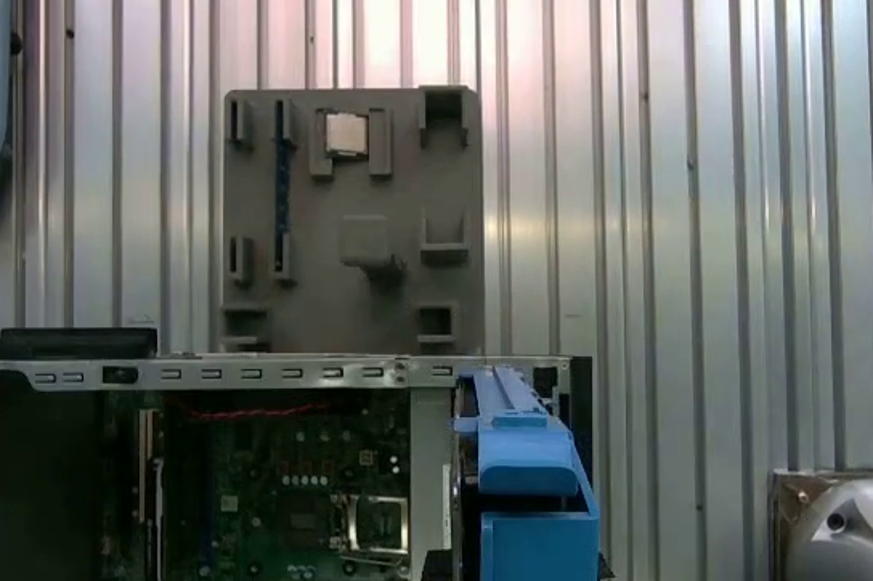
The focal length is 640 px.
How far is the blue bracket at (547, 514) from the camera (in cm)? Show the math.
True size: about 2.1 cm
Endpoints: (480, 521), (597, 509)
Size in the image = sqrt((597 - 480)^2 + (521 - 509)^2) = 118 px
Distance from the camera = focal length * true size / size in the image = 640 * 2.1 / 118 = 11.4 cm
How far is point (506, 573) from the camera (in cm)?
11.1
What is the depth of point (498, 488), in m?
0.111
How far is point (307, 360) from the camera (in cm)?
34.8
